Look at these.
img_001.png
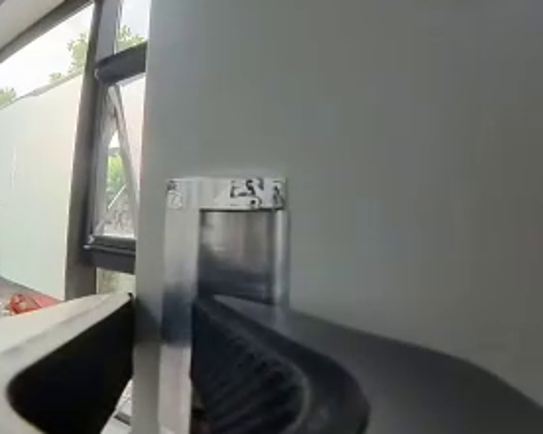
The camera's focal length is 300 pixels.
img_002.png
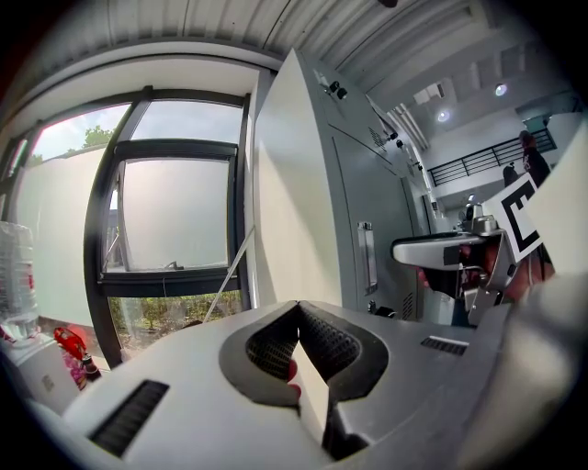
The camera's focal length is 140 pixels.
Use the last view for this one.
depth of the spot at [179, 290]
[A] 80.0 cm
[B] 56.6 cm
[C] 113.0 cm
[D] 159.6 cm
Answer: [B]
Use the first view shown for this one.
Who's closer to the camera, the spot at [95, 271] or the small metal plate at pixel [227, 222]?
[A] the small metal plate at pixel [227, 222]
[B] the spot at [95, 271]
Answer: [A]
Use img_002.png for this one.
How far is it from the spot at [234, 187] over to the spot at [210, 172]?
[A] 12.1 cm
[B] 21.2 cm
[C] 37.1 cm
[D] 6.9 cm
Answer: [B]
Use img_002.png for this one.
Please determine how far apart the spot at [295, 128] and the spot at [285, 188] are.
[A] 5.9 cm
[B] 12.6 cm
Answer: [B]
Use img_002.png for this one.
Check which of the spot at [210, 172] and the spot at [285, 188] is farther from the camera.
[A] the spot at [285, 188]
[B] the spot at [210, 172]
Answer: [B]
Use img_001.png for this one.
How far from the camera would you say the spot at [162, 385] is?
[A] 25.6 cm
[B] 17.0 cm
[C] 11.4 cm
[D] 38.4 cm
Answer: [C]
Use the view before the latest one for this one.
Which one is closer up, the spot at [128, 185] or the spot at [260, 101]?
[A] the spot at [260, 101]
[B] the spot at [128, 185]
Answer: [A]
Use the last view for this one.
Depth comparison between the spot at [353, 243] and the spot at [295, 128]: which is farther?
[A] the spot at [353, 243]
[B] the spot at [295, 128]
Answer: [B]
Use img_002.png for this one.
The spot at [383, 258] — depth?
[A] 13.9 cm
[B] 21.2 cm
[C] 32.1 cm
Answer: [B]
